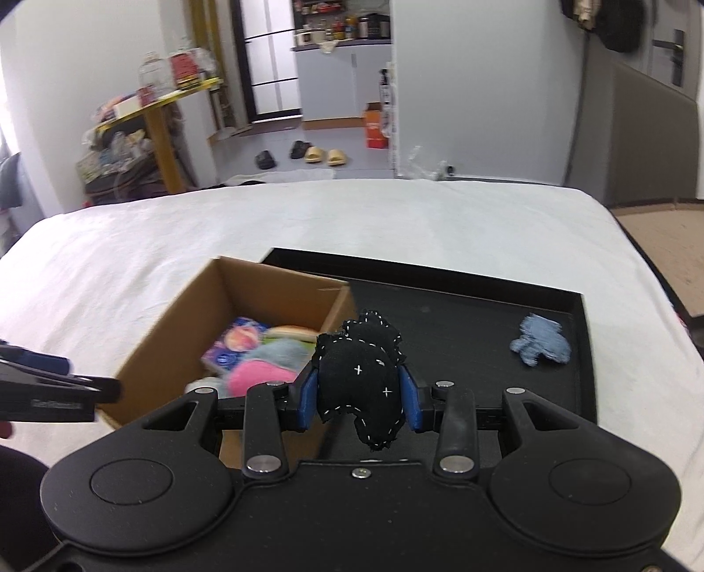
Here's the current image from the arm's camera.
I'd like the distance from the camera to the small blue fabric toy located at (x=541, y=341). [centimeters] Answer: 29.7
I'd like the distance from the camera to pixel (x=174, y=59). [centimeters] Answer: 74.9
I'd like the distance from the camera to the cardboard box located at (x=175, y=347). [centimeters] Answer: 26.4
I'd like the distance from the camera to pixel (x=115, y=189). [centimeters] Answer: 106.9
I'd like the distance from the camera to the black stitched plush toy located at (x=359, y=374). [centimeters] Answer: 12.0
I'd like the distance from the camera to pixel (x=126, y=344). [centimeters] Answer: 35.9
